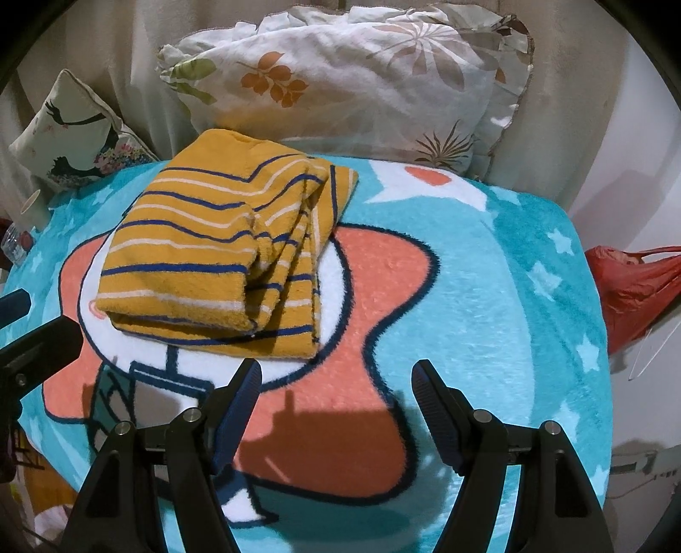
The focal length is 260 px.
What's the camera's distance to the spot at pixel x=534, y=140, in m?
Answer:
Somewhere near 0.241 m.
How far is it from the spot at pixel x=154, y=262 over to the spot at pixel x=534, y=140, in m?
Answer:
They're about 0.459 m apart.
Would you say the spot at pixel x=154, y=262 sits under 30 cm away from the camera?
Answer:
Yes
